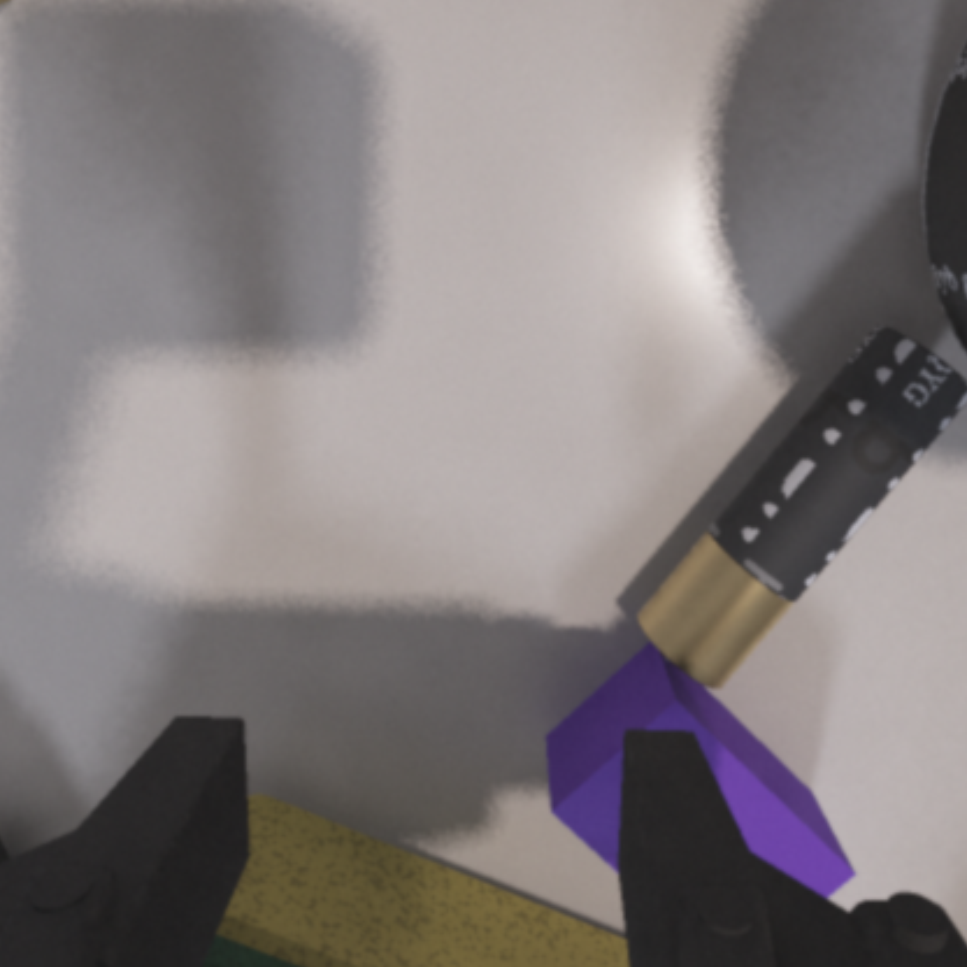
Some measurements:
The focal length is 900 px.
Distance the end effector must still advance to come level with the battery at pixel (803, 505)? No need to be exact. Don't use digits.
fifteen millimetres
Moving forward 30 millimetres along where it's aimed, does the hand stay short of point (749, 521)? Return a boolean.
false
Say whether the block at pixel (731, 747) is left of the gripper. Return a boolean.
false
